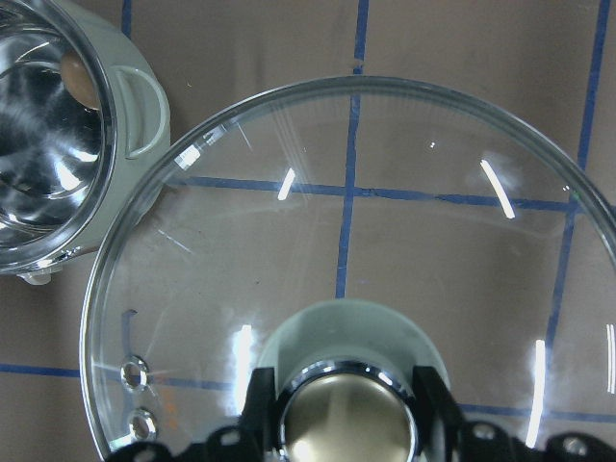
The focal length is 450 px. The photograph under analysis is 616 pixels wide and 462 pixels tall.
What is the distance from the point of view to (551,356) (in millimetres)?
494

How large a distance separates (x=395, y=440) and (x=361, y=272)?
1.184ft

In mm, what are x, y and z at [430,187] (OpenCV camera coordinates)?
(127, -46, 471)

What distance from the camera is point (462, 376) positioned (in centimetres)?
50.3

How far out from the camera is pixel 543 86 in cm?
44.9

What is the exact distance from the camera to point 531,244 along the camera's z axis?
0.47m

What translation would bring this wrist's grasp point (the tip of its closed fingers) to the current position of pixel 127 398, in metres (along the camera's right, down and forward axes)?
(-0.098, 0.022, 0.052)

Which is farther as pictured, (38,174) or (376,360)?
(38,174)

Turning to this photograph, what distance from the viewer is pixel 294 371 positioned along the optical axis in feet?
0.47

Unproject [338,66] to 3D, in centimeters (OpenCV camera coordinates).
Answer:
(2.9, -16.7, 45.6)

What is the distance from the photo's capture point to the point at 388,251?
485 millimetres

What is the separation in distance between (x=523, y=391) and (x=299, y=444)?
17.99 inches

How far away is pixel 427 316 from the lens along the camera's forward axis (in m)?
0.49

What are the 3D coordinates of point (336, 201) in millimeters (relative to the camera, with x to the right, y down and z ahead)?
(28, -32, 480)

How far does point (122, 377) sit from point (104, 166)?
20.0cm

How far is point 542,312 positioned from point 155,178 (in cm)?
44.5

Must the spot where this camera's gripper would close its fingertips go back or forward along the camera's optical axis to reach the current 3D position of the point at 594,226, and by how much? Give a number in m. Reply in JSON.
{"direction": "forward", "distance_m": 0.031}

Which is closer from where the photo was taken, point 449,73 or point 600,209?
point 600,209

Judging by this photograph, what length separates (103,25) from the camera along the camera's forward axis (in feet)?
1.38

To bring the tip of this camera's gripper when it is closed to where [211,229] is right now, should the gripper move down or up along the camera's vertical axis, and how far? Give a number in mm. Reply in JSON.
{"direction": "up", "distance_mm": 59}

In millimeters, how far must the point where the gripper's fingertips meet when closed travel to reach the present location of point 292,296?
336

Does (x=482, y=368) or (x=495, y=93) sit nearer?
(x=495, y=93)

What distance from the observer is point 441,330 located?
1.627ft

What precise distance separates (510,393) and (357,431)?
445 mm

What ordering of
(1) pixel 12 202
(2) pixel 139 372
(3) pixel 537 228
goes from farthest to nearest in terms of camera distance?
(3) pixel 537 228 > (1) pixel 12 202 > (2) pixel 139 372

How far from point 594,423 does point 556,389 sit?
6.2cm

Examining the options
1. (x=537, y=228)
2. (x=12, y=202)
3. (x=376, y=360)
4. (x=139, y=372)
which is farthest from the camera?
(x=537, y=228)
